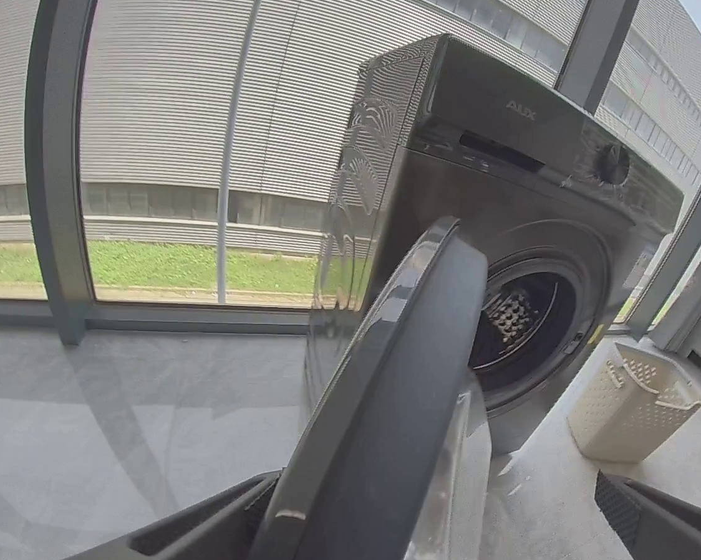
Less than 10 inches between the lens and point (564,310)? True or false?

false

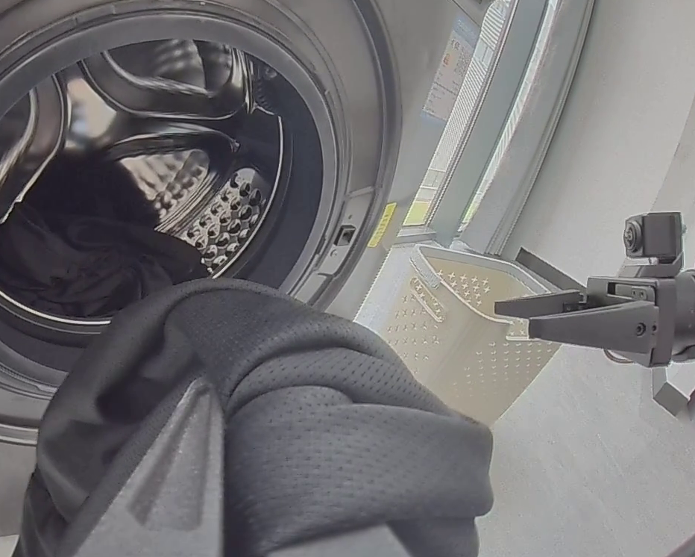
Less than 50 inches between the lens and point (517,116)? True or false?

false

